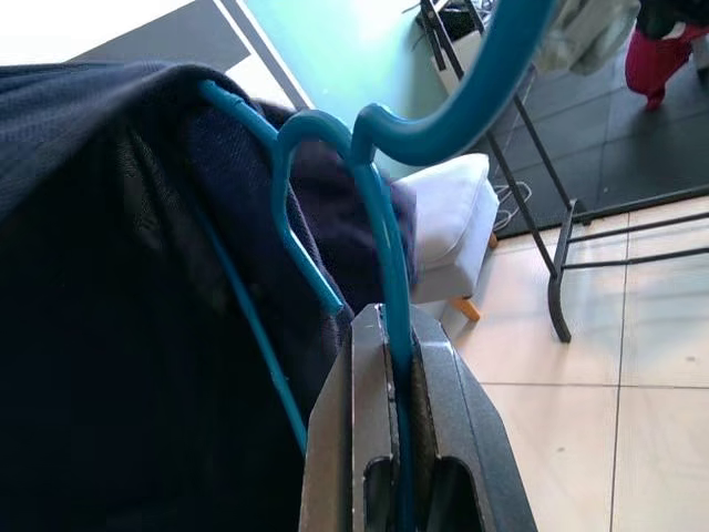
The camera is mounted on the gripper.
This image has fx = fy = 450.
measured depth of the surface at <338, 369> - 77 mm.
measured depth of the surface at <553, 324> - 1070 mm.
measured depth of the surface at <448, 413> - 68 mm.
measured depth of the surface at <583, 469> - 869 mm.
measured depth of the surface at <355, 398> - 70 mm.
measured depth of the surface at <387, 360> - 77 mm.
